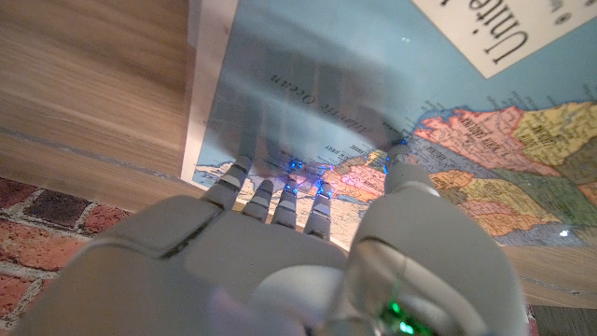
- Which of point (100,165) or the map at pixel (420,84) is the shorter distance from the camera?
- the map at pixel (420,84)
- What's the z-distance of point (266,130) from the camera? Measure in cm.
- approx. 15 cm
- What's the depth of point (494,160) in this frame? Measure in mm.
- approx. 131 mm
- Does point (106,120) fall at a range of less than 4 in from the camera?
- nope
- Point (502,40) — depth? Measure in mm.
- approx. 82 mm
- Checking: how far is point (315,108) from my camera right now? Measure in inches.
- approx. 5 in
